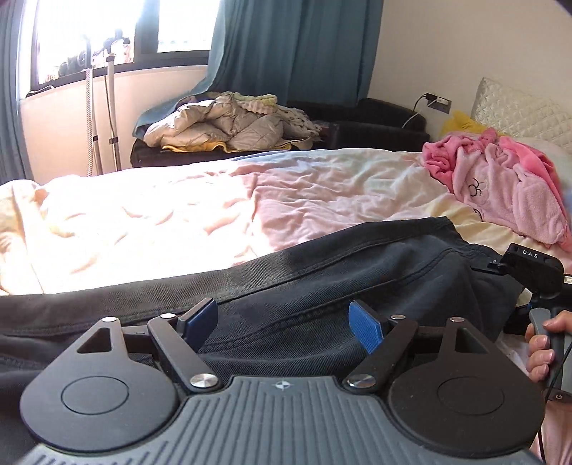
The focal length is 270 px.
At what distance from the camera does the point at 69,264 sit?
24.1 centimetres

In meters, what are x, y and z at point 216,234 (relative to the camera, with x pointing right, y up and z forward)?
(-0.086, 0.005, 0.344)

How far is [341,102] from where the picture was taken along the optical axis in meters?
1.75

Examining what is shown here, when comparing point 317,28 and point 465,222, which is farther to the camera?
point 317,28

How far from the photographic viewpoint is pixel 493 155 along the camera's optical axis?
2.013 feet

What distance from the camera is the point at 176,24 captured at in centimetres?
114.9

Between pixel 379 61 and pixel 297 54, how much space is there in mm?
652

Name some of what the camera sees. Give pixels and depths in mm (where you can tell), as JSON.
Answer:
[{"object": "quilted headboard", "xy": [518, 111]}, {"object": "pink fleece garment", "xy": [501, 186], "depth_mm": 522}, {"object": "bed", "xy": [179, 215], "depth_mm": 369}, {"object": "black bench", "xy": [358, 136], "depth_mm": 1081}]

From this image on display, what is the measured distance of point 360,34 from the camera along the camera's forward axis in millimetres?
1433

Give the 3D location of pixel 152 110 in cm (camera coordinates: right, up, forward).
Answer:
(-69.4, 68.4, 118.8)

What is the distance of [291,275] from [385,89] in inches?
73.70

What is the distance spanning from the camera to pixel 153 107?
4.243ft

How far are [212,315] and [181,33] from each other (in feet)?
5.85

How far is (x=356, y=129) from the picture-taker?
1070 millimetres

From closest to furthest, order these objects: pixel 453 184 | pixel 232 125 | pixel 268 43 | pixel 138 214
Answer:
1. pixel 138 214
2. pixel 453 184
3. pixel 232 125
4. pixel 268 43

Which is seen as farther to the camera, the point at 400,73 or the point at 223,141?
the point at 400,73

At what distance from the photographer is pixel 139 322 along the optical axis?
192 millimetres

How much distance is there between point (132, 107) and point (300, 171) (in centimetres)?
131.0
